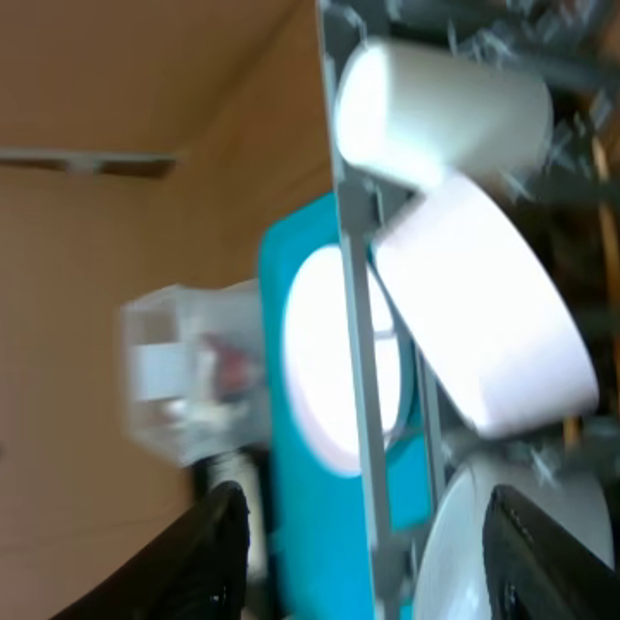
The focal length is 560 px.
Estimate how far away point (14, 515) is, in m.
0.948
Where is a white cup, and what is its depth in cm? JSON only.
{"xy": [440, 112], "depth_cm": 24.6}
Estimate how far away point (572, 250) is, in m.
0.267
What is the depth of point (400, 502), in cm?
42.4
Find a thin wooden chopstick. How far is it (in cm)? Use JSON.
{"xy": [619, 345], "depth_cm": 25.0}
